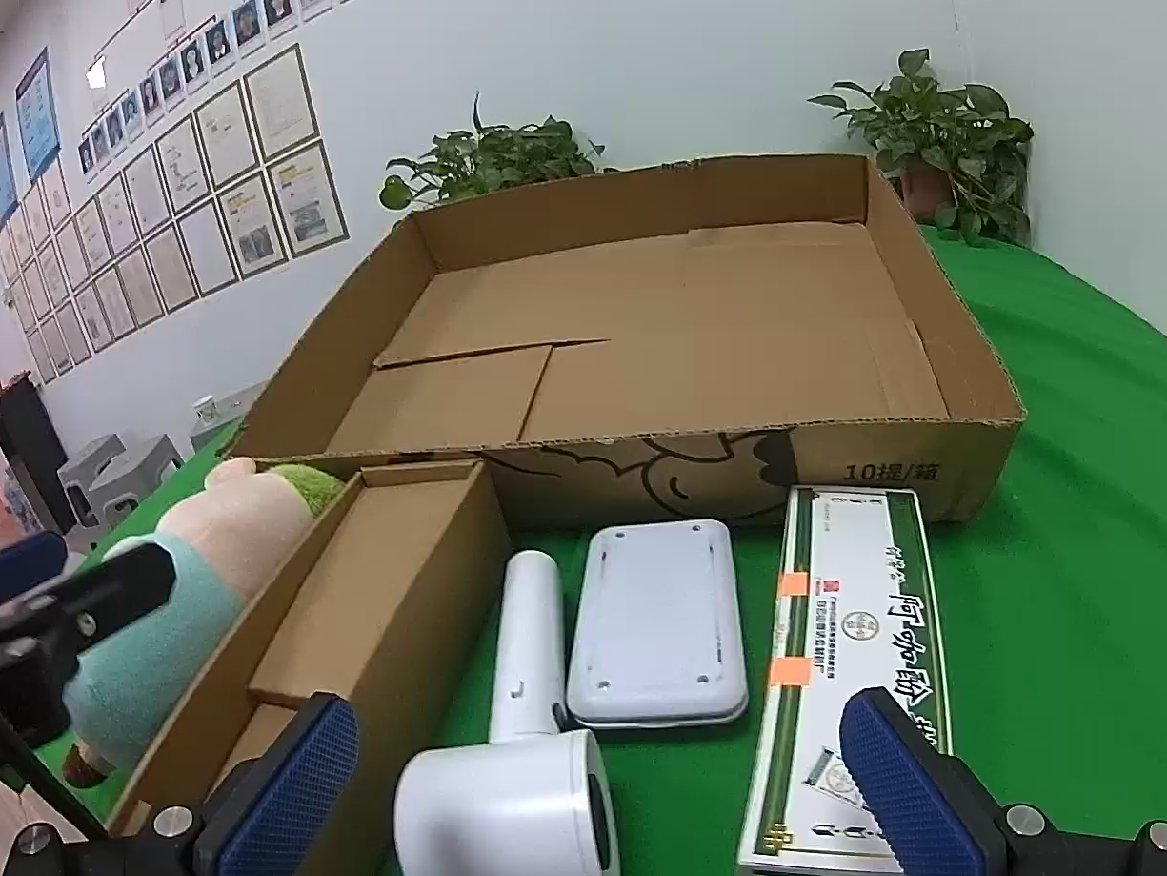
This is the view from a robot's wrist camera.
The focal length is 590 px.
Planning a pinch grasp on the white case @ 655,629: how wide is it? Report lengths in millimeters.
68 mm.
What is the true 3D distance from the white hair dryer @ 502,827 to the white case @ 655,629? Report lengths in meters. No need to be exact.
0.11 m.
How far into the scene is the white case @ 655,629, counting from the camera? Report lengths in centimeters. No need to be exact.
24 cm.
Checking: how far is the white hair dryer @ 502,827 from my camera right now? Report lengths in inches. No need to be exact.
6 in.
